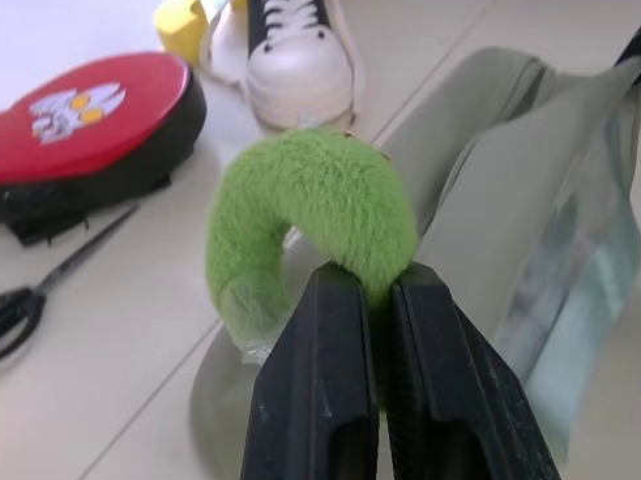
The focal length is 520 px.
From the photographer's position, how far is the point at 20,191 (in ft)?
1.299

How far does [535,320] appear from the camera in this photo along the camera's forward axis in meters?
0.273

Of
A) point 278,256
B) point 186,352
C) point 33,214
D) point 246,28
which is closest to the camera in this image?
point 278,256

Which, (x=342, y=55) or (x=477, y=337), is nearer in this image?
(x=477, y=337)

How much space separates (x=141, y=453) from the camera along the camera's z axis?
291mm

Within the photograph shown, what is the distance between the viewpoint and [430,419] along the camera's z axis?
0.201ft

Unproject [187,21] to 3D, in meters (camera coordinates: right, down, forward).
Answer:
(-0.157, -0.258, 0.605)

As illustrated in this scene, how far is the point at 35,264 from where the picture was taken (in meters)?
0.420

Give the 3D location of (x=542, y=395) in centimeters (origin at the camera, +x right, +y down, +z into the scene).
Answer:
(11.2, 7.9, 26.0)

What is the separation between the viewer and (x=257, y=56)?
1.600 feet

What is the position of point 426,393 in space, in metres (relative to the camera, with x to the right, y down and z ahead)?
(0.013, 0.019, 0.063)

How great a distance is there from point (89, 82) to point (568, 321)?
1.472ft

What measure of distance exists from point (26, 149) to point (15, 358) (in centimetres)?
16.7

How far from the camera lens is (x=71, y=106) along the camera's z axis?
453 mm

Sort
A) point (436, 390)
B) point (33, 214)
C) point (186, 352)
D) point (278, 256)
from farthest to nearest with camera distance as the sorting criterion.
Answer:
point (33, 214)
point (186, 352)
point (278, 256)
point (436, 390)

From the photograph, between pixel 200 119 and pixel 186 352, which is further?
pixel 200 119

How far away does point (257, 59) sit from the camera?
0.487 m

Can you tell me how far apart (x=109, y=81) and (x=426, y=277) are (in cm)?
47.4

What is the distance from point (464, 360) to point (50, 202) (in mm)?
412

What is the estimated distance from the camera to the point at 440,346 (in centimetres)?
6.8

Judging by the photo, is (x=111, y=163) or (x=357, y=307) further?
(x=111, y=163)

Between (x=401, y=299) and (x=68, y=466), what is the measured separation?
292 millimetres

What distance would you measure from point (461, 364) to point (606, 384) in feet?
0.796
